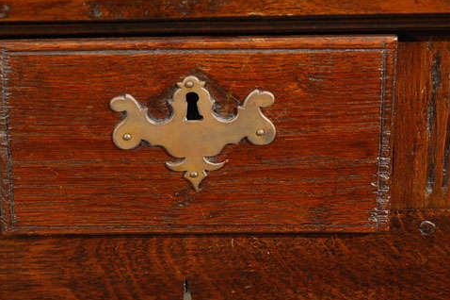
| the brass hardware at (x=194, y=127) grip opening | 9 cm |
